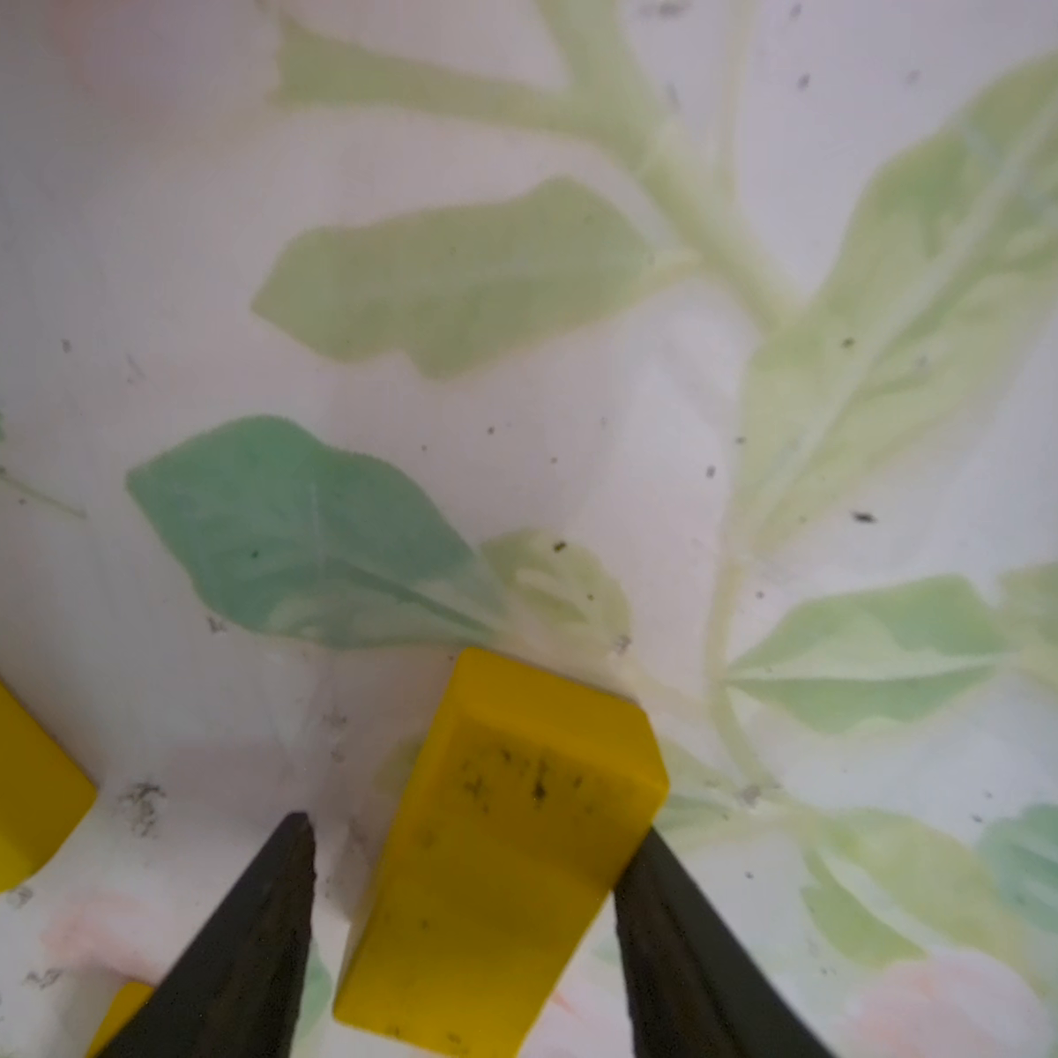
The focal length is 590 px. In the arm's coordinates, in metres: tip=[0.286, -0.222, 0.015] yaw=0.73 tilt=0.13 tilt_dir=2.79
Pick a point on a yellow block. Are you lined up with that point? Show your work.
Yellow block: pixel (503, 879)
Spot straight below the gripper: (469, 847)
Gap right in the picture: about 0.005 m
Gap up in the picture: about 0.006 m (measured parallel to the ground, though from here the point appears below the landing spot)
Picture right, in the arm's axes = (cos(yaw), sin(yaw)) = (cos(0.73), sin(0.73)) = (0.745, 0.667)
Picture up, in the arm's axes = (-sin(yaw), cos(yaw)) = (-0.667, 0.745)
Move = gap right * picture right + gap up * picture up = 0.005 * (0.745, 0.667) + 0.006 * (-0.667, 0.745) = (0.000, 0.008) m
Goal = tip + move = (0.286, -0.222) + (0.000, 0.008) = (0.286, -0.214) m
Distance to move = sqrt(0.000^2 + 0.008^2) = 0.008 m
Lined up (within 0.02 m)? 0.008 < 0.02, so yes
